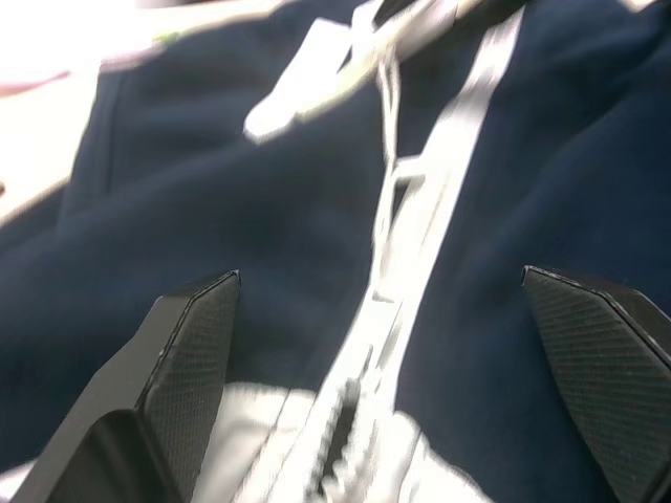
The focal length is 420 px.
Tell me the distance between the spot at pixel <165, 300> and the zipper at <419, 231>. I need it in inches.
Roughly 3.0 in.
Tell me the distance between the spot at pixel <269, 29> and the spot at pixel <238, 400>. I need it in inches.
Roughly 6.5 in.
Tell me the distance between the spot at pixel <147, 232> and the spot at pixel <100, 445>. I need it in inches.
Roughly 2.4 in.
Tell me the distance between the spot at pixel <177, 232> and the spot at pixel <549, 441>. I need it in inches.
Roughly 3.9 in.
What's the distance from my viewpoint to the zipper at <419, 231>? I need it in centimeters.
Roughly 12.5 cm.
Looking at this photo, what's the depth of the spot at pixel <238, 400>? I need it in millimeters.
Roughly 92 mm.
